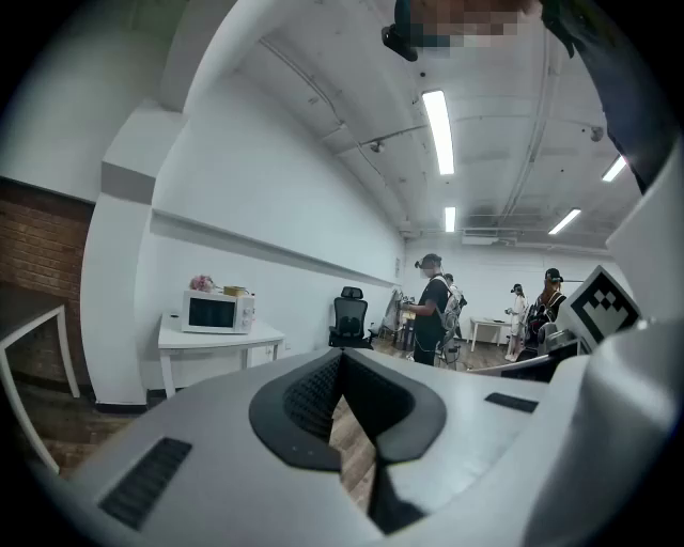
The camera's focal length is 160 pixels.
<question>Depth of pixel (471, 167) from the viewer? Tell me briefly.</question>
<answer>Pixel (471, 167) has a depth from the camera of 2048 millimetres.</answer>
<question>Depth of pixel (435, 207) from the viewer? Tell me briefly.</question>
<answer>Pixel (435, 207) has a depth from the camera of 3476 millimetres.</answer>
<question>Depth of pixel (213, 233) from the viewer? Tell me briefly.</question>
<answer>Pixel (213, 233) has a depth from the camera of 1124 millimetres.</answer>
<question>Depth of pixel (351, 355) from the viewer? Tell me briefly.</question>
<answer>Pixel (351, 355) has a depth from the camera of 96 millimetres.</answer>
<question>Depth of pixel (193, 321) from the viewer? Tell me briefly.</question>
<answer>Pixel (193, 321) has a depth from the camera of 710 millimetres.</answer>
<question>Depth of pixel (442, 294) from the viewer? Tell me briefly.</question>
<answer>Pixel (442, 294) has a depth from the camera of 1441 millimetres.</answer>
